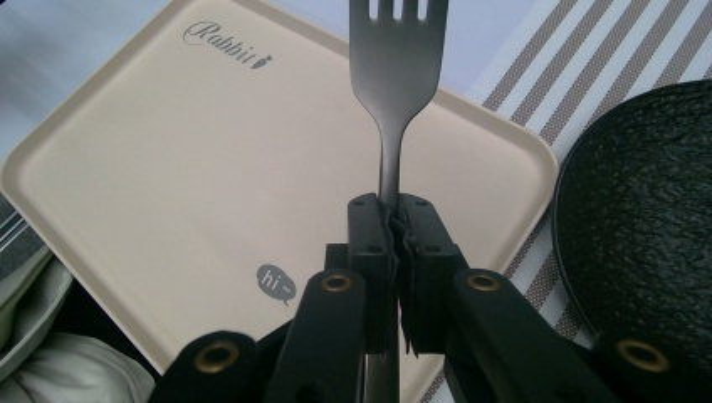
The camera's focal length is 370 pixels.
### Depth reading at point x=217, y=138? (Unit: inches) Return JSON.
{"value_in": 11.7}

### What distance is there between point x=319, y=212 and point x=103, y=314? (Unit: inches) Return JSON.
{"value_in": 9.4}

### How much distance separates the camera from point x=103, y=314? (Unit: inches) Return JSON.
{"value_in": 13.1}

